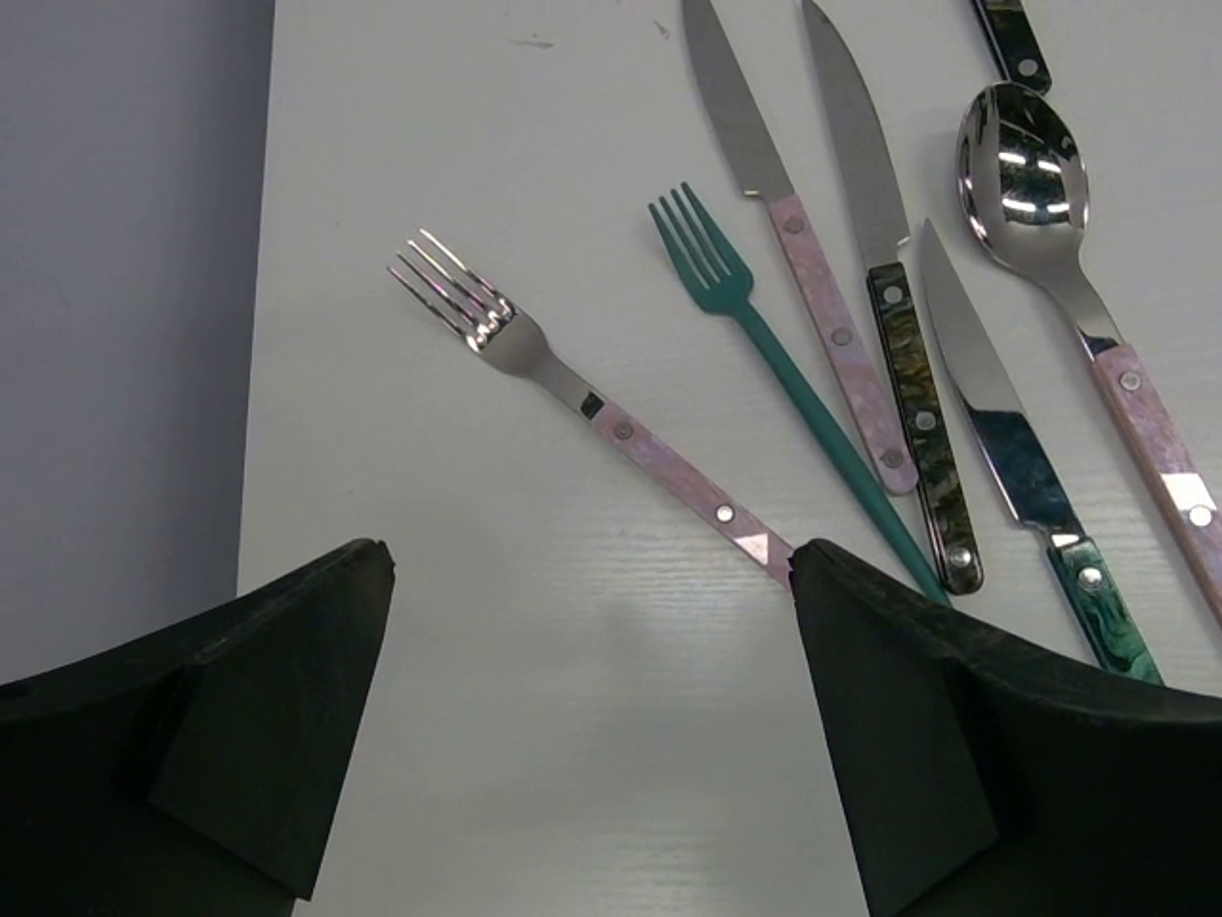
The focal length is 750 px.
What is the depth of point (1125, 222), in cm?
25.3
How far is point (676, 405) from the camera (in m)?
0.272
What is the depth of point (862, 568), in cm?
12.0
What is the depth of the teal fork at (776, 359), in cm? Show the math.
Real size ≈ 17.0 cm
Edges: (659, 198), (944, 590)
Size in pixels = √((944 − 659)² + (590 − 198)²) = 485 px
Depth = focal length × real size ÷ size in pixels = 750 × 17.0 ÷ 485 = 26.3 cm
